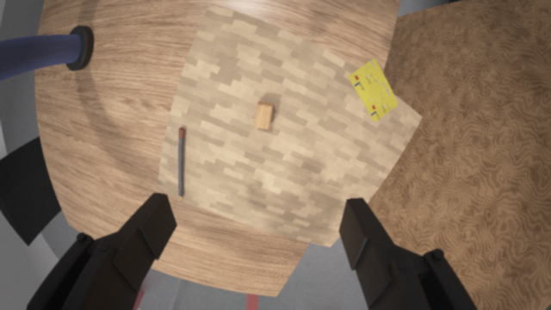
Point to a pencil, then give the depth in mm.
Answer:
(181, 161), 294 mm

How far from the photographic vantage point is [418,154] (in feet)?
1.715

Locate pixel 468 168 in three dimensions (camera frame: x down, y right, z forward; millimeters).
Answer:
(33, 483, 321)

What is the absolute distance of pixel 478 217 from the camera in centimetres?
26.1

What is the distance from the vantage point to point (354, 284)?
175.4 cm

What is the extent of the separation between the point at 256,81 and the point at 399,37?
0.850 m

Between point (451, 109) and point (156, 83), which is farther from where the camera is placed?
point (451, 109)

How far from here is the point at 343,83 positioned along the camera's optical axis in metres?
0.257

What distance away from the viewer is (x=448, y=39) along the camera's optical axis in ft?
1.257

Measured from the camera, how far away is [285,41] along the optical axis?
0.233 metres

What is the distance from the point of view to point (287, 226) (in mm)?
365

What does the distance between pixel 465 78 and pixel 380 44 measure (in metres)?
0.402

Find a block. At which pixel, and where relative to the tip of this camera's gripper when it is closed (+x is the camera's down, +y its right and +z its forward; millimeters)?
[263,114], offset (-78, -5, 164)

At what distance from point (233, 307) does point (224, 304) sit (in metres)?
0.146

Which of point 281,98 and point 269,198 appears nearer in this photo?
point 281,98

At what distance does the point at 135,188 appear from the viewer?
1.076 ft

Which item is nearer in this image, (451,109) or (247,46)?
(247,46)

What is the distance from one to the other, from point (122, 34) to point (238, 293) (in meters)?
2.316

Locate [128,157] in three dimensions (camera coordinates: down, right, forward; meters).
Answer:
(0.004, -0.277, 0.299)

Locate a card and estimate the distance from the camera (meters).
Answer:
(374, 89), 0.258 meters
